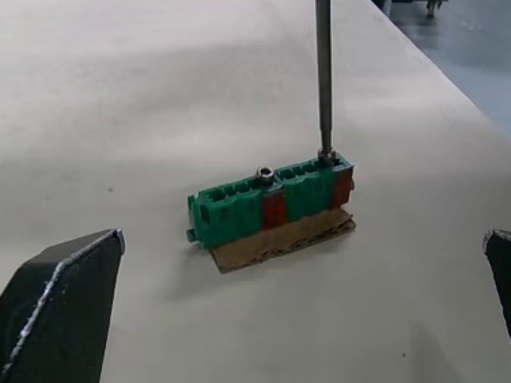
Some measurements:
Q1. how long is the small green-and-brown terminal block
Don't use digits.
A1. Two inches

